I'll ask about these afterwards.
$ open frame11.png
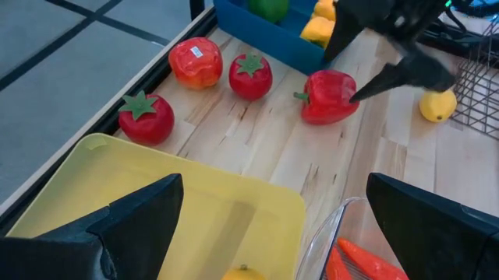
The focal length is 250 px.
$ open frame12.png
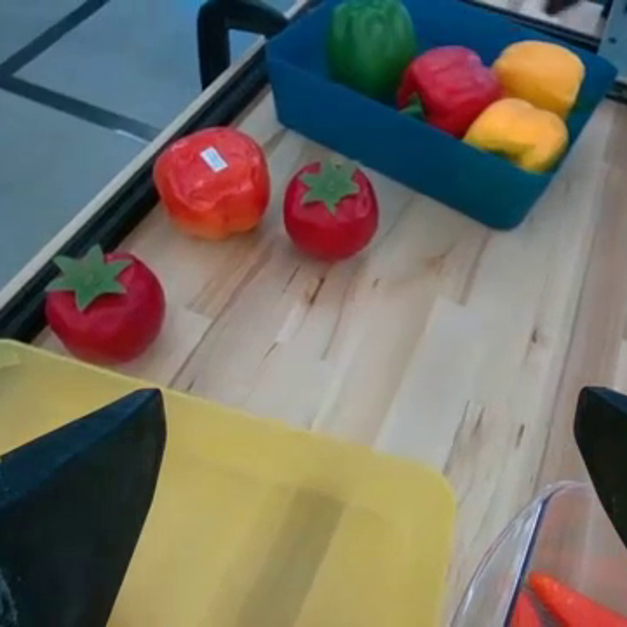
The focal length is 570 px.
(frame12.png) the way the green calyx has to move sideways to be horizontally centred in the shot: right.
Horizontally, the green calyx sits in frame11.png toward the left.
